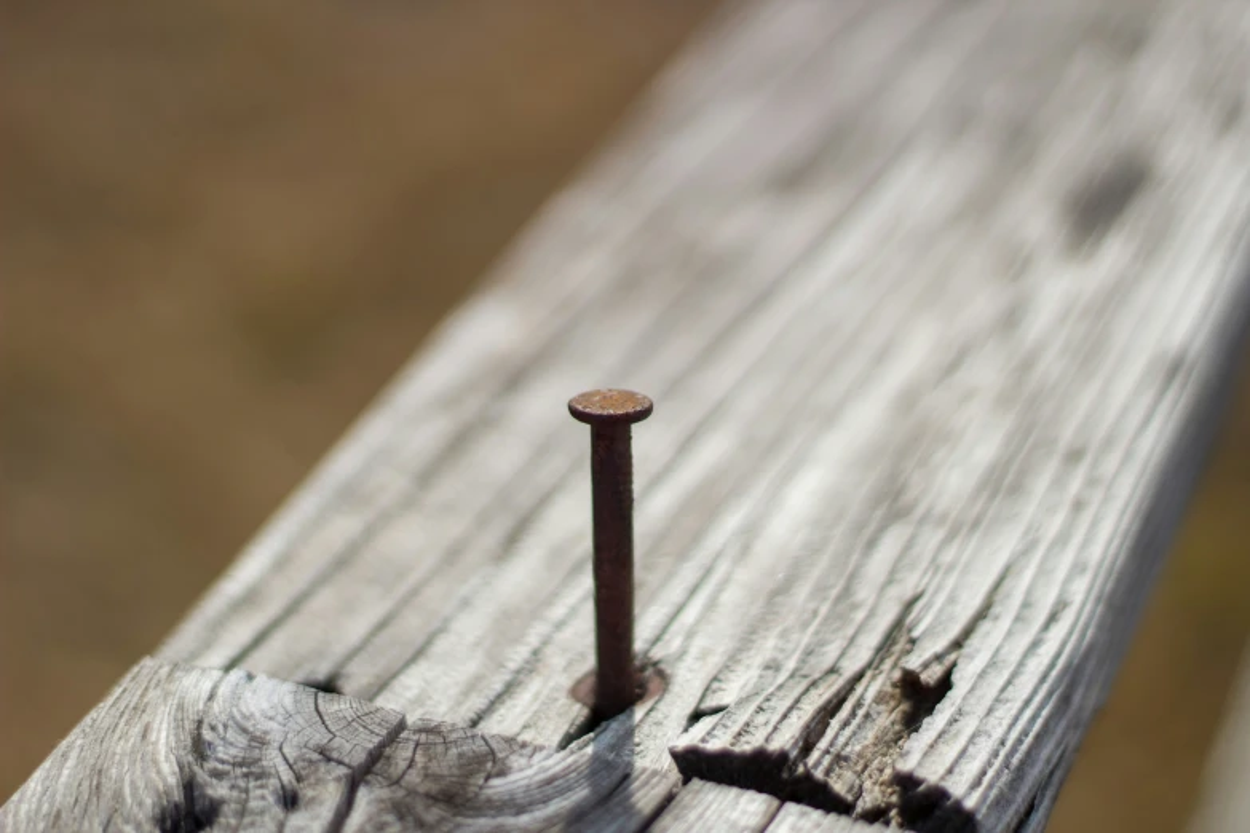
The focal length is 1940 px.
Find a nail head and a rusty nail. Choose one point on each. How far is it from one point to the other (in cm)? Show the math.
Nail head: pixel (610, 407), depth ≈ 20.7 cm
Rusty nail: pixel (613, 543), depth ≈ 20.9 cm
Gap in the image plane ≈ 1.5 cm
Depth gap = 20.9 − 20.7 = 0.2 cm
Distance = √(gap in the image plane² + depth gap²) = √(1.5² + 0.2²) = 1.5 cm
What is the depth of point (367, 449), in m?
0.264
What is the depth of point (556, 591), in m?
0.232
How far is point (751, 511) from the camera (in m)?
0.242
